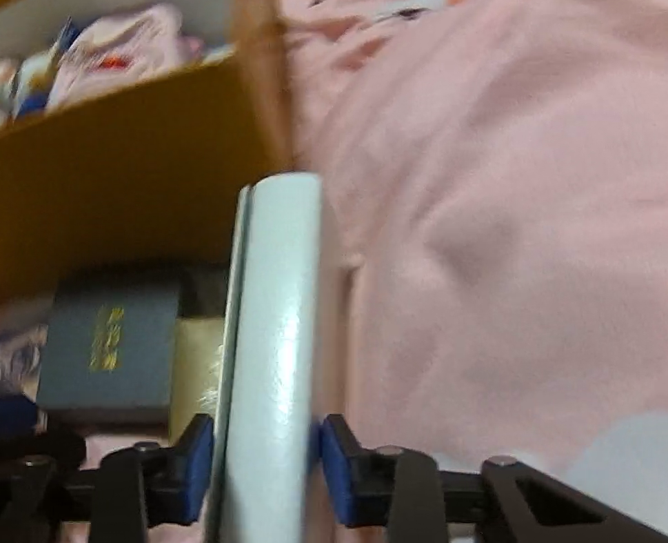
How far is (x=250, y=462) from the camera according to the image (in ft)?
0.395

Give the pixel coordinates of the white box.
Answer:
(276, 364)

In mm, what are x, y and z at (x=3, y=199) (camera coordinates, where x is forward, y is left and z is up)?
(199, 149, 35)

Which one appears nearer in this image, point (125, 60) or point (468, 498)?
point (468, 498)

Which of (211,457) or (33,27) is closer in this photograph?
(211,457)

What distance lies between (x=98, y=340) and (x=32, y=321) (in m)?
0.067

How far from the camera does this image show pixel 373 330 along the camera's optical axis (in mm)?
180

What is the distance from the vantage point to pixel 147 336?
231 mm

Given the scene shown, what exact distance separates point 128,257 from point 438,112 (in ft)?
0.552

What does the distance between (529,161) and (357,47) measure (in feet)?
0.592

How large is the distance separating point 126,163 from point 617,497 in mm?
202

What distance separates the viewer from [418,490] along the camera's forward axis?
8.1 cm

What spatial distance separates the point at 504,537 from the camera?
66mm

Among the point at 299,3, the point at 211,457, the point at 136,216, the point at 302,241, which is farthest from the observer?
the point at 299,3

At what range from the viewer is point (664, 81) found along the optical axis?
0.481 ft

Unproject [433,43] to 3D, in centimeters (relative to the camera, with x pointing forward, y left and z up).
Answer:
(23.3, -5.1, 11.1)

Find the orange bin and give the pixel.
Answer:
(58, 199)

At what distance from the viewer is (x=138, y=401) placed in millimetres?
216

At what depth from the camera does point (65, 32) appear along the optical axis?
1.040 feet
